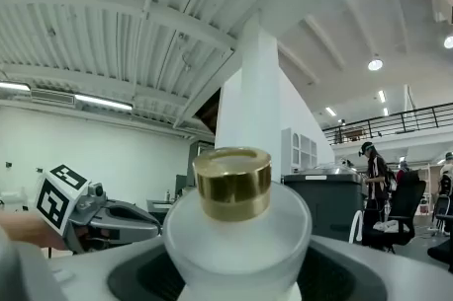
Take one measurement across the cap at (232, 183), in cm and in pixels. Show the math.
True size: about 4.0 cm
Edge pixels: (232, 147), (232, 221)
Size in pixels = 221 - 147 = 74 px
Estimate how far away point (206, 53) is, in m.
1.480
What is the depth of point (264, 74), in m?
0.942
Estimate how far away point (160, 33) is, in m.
1.133
